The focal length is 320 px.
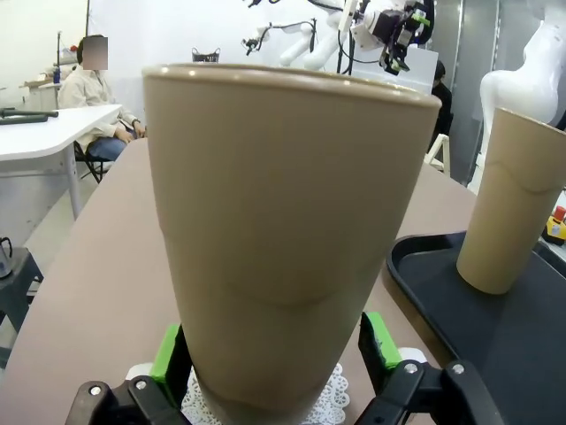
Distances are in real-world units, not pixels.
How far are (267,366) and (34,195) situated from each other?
2911 millimetres

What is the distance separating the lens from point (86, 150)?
1937 millimetres

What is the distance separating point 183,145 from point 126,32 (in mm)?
3237

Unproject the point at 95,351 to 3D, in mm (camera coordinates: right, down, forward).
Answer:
(-114, 84, 166)

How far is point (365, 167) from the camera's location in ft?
0.200

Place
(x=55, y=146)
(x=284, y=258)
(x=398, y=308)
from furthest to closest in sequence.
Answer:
(x=55, y=146)
(x=398, y=308)
(x=284, y=258)

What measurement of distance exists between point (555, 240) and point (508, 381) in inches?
32.14

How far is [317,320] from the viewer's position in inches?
3.24

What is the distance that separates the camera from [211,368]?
0.325 feet

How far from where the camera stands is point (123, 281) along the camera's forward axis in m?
0.229

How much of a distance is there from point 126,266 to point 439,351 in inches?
9.77

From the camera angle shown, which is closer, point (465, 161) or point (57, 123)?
point (57, 123)

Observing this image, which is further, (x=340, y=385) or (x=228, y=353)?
(x=340, y=385)

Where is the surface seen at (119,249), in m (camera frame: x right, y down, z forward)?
(-0.142, 0.028, 0.264)

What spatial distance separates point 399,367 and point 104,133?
2.209 m

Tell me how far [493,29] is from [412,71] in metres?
1.590

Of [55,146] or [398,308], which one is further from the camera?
[55,146]

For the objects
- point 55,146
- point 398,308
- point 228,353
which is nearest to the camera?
point 228,353

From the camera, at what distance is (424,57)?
1.780m

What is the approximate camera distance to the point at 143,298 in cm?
21.5

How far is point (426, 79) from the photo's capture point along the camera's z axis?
1.848 m

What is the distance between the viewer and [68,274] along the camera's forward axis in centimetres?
22.4

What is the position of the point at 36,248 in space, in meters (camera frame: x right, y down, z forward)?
(-1.552, 0.197, 1.649)
